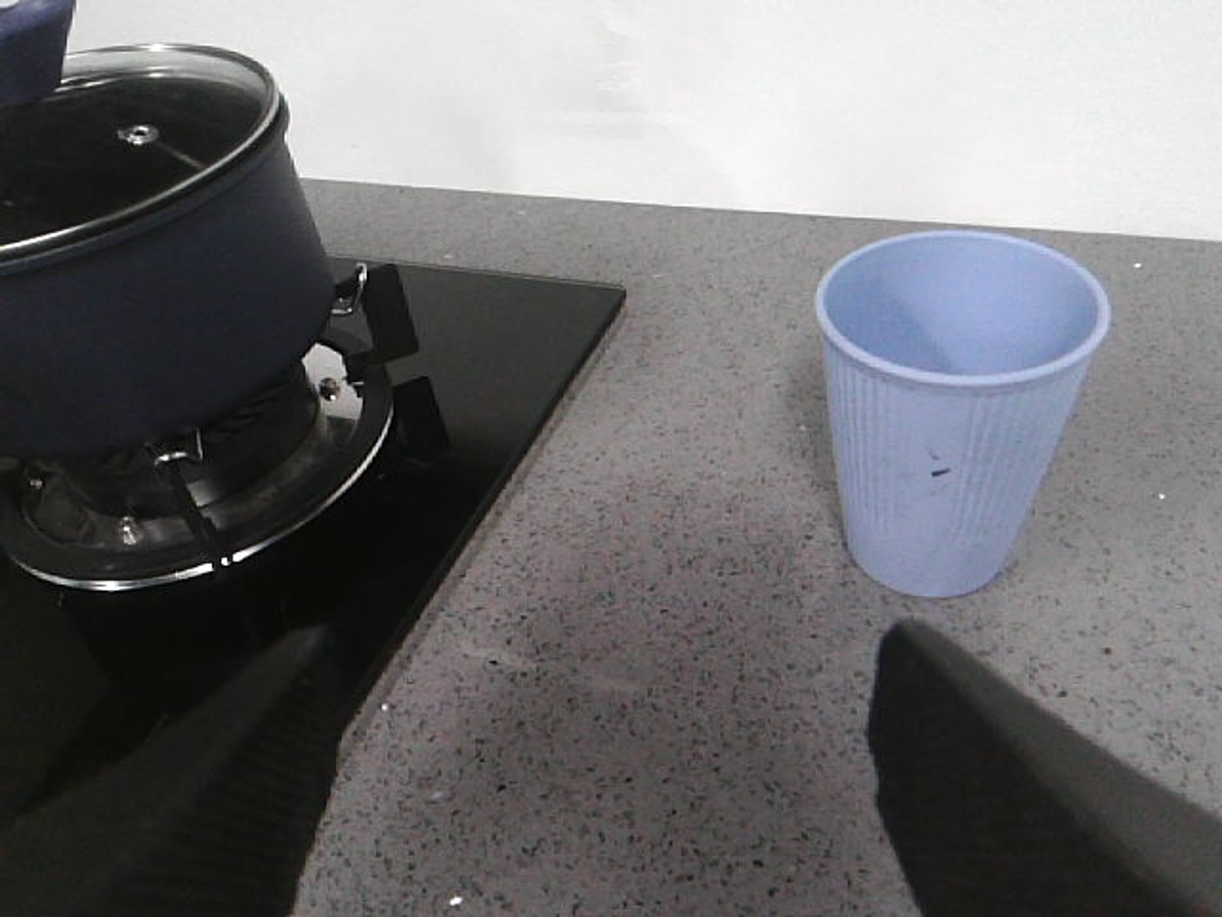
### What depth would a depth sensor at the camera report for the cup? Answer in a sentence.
The estimated depth of the cup from the camera is 0.313 m.

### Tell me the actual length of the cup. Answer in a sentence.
The physical length of the cup comes to roughly 0.122 m.

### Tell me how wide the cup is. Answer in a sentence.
Edge to edge, the cup spans 0.075 m.

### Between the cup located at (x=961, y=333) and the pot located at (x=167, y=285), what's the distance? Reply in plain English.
Straight-line distance, the cup located at (x=961, y=333) to the pot located at (x=167, y=285): 0.268 m.

